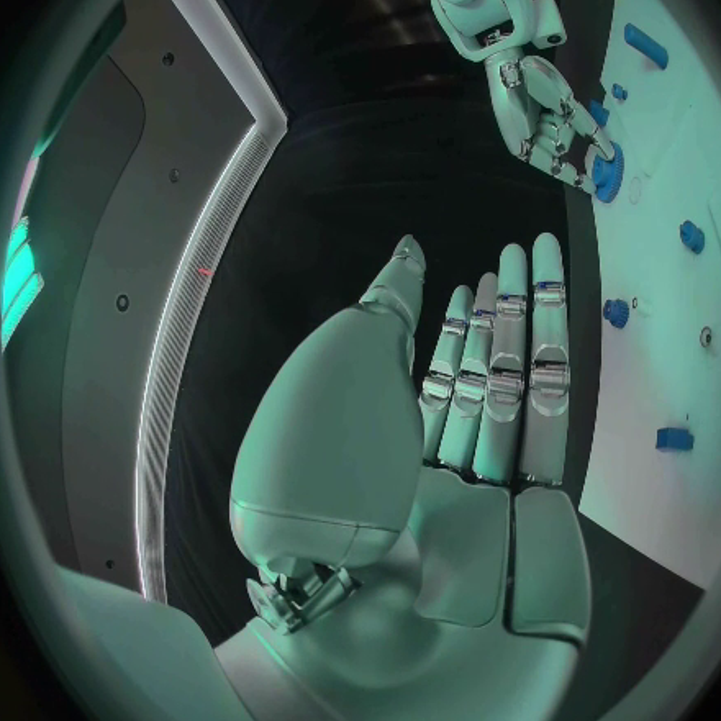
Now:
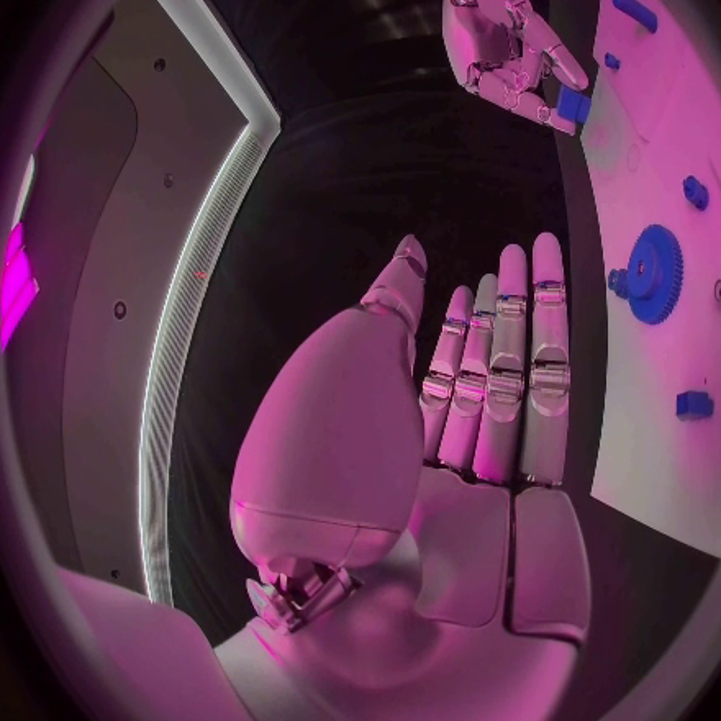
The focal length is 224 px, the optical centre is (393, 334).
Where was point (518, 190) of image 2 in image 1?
[520, 203]
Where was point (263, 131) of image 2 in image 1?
[269, 131]
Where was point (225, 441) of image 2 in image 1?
[224, 438]
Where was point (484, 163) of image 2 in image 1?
[487, 173]
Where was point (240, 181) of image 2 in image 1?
[245, 179]
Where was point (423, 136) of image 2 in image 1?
[428, 144]
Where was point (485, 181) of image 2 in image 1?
[488, 192]
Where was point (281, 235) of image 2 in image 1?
[284, 236]
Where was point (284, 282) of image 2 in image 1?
[287, 283]
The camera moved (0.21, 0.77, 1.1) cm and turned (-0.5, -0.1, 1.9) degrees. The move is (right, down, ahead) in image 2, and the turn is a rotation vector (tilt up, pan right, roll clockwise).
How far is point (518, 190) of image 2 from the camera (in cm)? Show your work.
Match in image 1: (520, 203)
Lens distortion: too large to triangulate
Depth: about 52.9 cm
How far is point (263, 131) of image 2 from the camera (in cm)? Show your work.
Match in image 1: (269, 131)
Lens distortion: too large to triangulate
Depth: about 99.7 cm
